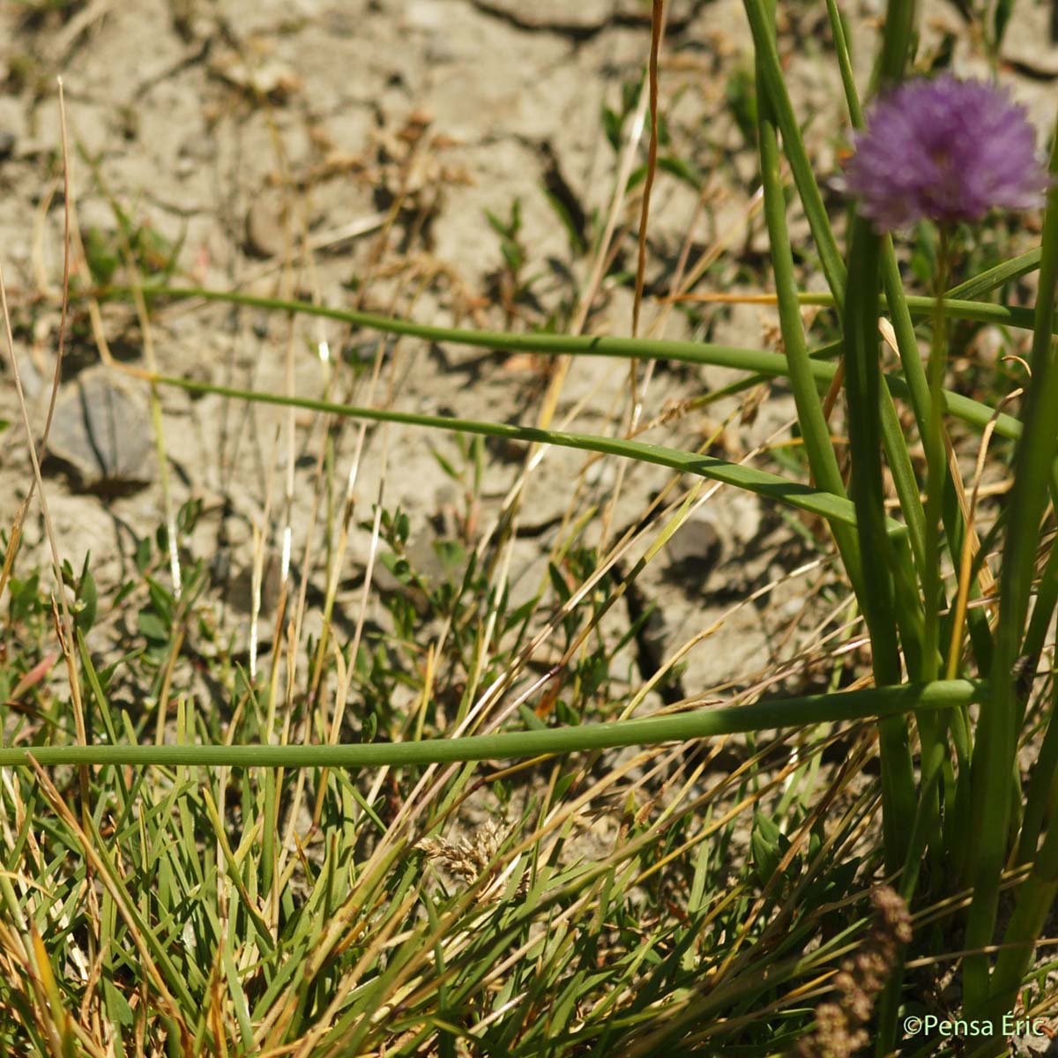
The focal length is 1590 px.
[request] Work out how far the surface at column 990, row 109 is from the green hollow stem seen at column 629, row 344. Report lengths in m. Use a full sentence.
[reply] The direct distance between the surface at column 990, row 109 and the green hollow stem seen at column 629, row 344 works out to 0.088 metres.
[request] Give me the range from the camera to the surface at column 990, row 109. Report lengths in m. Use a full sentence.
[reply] The camera sees the surface at column 990, row 109 at a depth of 0.242 metres.
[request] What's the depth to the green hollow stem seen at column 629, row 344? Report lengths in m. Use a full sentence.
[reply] The distance between the lens and the green hollow stem seen at column 629, row 344 is 0.308 metres.
